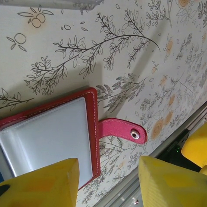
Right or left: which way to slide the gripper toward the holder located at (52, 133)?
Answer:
left
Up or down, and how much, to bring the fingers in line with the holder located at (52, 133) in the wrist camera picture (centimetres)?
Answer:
up by 0.1 cm
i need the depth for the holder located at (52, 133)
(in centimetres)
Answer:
~11.8 cm
